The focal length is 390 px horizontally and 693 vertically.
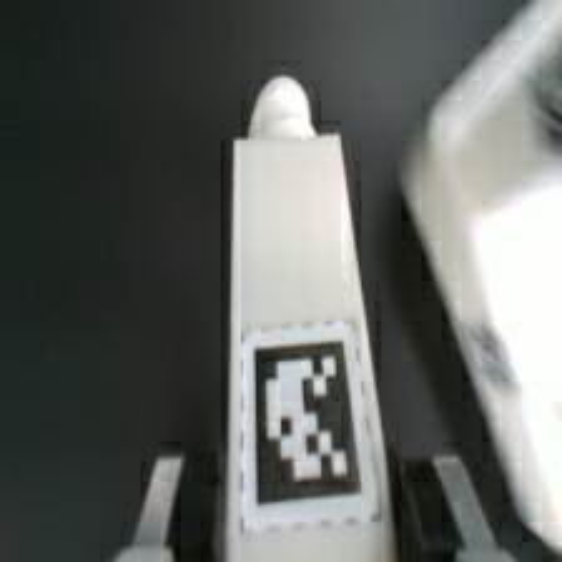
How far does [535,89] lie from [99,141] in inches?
7.65

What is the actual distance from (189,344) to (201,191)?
0.145ft

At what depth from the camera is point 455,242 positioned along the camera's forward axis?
195mm

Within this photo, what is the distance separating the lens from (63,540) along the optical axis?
17.9cm

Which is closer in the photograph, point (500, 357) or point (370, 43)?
point (500, 357)

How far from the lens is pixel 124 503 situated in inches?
7.25

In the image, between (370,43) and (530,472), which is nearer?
(530,472)

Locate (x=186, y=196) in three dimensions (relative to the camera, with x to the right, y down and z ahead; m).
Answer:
(-0.050, -0.023, 0.201)

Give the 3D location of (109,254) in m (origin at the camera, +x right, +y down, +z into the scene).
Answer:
(-0.086, -0.006, 0.194)

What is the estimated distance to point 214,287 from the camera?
19.9 centimetres

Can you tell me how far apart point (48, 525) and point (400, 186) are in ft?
0.643

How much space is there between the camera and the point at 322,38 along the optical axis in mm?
220

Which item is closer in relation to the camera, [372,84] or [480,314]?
[480,314]

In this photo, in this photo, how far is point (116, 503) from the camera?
0.184 m

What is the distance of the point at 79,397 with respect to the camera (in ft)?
0.610

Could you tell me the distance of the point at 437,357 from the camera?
0.210 metres

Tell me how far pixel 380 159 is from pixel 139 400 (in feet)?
0.468

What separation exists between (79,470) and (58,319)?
0.134 ft

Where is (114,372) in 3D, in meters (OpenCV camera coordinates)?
(-0.081, 0.026, 0.189)

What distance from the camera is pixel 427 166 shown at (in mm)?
200

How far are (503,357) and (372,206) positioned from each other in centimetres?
7.5
